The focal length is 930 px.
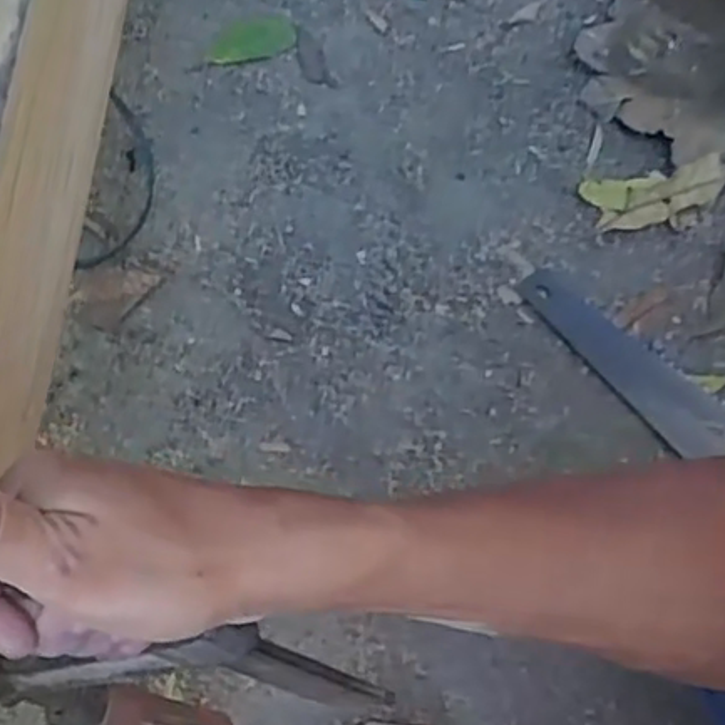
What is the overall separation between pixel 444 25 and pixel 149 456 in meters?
0.50

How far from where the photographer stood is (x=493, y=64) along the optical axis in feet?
2.82

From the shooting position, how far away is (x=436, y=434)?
710 millimetres

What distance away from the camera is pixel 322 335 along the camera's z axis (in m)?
0.74

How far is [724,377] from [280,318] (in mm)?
344

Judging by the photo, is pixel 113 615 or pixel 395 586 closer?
pixel 113 615

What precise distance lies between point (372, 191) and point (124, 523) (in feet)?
1.84

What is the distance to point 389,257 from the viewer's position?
773mm

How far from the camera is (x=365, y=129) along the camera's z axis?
0.82 metres

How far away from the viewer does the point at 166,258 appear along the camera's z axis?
75.4 cm

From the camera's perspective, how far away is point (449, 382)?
0.73m

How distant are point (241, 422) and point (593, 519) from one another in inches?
15.98

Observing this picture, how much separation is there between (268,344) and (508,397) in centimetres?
19.0

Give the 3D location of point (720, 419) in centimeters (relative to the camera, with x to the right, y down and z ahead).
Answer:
(26.6, 4.1, 73.1)

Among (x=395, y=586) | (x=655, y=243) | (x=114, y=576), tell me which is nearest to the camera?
(x=114, y=576)

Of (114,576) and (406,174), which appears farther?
(406,174)

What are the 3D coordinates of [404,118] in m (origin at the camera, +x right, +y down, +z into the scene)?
(0.035, -0.220, 0.834)

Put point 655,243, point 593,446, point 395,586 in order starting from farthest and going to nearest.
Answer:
1. point 655,243
2. point 593,446
3. point 395,586

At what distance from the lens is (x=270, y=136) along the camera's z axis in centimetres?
80.9

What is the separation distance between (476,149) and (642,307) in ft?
0.64

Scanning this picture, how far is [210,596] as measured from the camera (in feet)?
0.94

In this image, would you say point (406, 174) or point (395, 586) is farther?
point (406, 174)

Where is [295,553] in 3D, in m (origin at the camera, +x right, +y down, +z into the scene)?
(-0.022, 0.060, 0.295)
